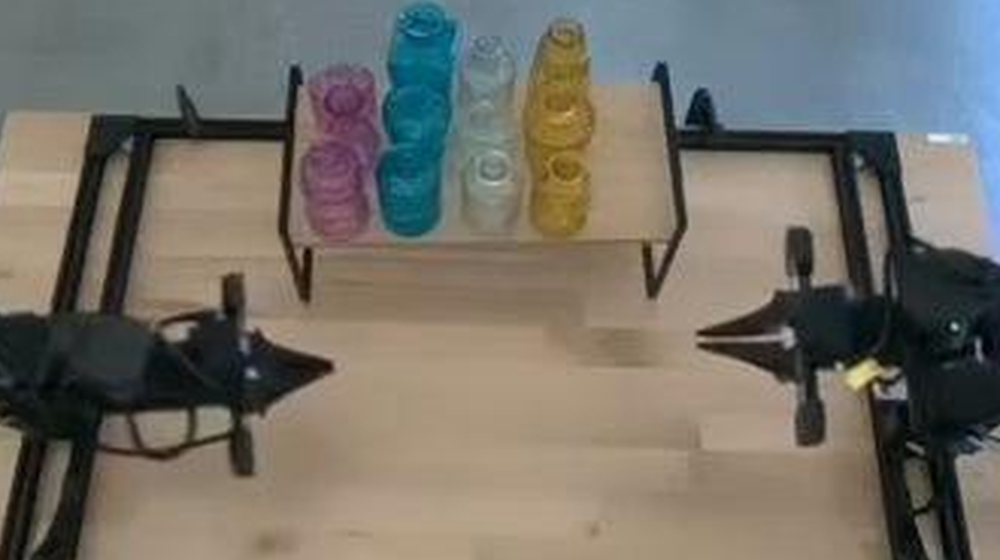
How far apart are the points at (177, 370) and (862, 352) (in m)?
0.564
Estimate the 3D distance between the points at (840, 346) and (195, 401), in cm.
53.9
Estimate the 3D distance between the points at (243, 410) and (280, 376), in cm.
4.3
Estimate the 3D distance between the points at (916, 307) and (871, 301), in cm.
7.2
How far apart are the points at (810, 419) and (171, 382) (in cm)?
53.4
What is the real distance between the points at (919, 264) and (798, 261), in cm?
10.9
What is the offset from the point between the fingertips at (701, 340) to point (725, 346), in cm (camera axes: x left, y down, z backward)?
-1.7, 0.4, 1.6
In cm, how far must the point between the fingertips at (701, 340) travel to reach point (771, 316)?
6.4
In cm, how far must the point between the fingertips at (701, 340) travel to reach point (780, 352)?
7.2
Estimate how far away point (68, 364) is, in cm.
81.3
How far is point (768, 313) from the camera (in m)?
0.808
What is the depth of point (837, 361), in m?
0.731
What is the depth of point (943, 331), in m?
0.712
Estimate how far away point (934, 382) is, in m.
0.925
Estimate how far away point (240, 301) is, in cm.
87.6
